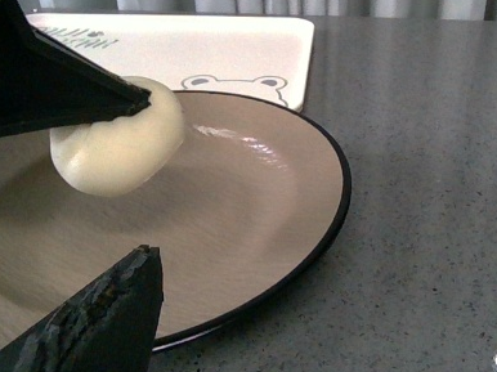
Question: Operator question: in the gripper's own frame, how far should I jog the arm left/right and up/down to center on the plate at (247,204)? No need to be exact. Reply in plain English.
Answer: Aligning the claw with the plate at (247,204) in the gripper frame takes 2 inches to the left and 4 inches down.

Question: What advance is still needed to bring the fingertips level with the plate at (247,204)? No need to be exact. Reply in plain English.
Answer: Along where the gripper points, the separation between its tips and the plate at (247,204) is 7 inches.

